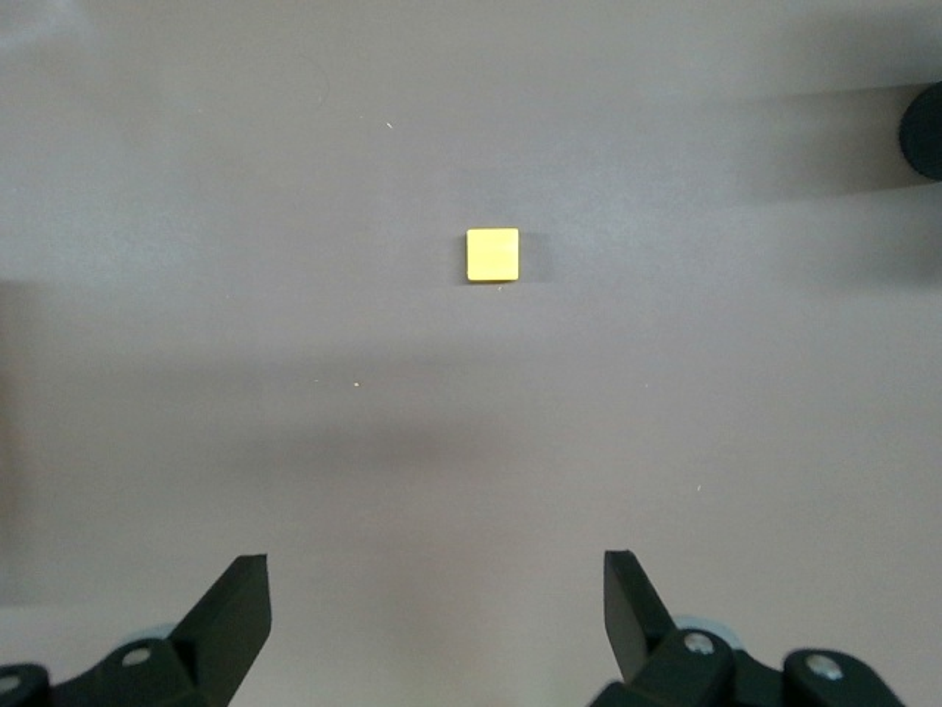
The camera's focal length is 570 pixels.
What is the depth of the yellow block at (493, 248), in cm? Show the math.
Real size ~ 4.9 cm
Edge pixels: (493, 229), (493, 280)
Apparent size = 280 - 229 = 51 px
Depth = focal length * real size / apparent size = 570 * 4.9 / 51 = 54.8 cm
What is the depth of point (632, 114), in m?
0.572
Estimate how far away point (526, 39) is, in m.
0.569
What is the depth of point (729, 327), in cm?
59.4
